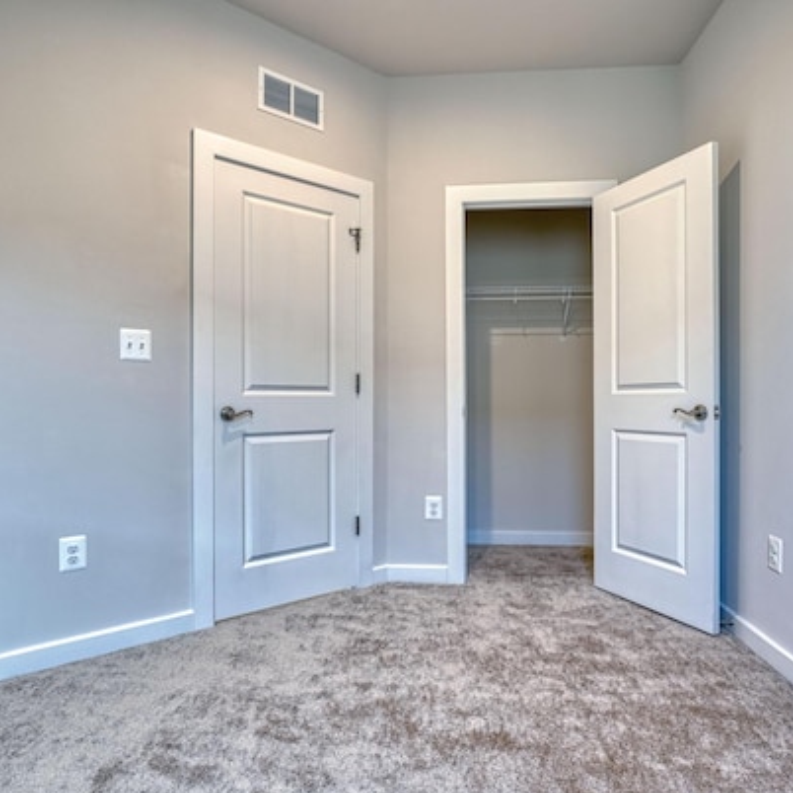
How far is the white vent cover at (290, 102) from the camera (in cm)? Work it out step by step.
Edge pixels: (258, 87), (322, 111)
Real size: about 30.6 cm
Apparent size = sqrt((322 - 258)^2 + (111 - 87)^2) = 68 px
Focal length: about 540 px
Depth = focal length * real size / apparent size = 540 * 30.6 / 68 = 243.0 cm
